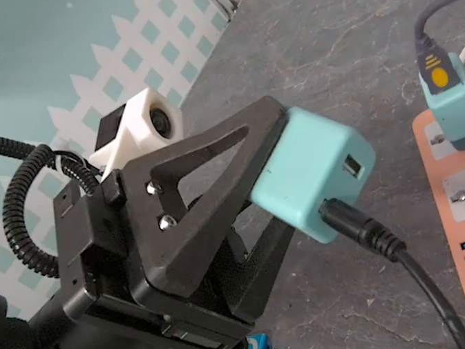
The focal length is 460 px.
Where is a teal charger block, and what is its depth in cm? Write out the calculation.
Location: (321, 159)
Edge pixels: (286, 223), (339, 123)
Size in the image = sqrt((339 - 286)**2 + (223 - 123)**2) = 113 px
Real size ~ 3.9 cm
Depth = focal length * real size / size in the image = 460 * 3.9 / 113 = 15.9 cm
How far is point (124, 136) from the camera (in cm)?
26.0
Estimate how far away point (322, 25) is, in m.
0.589
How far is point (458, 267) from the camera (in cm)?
26.8
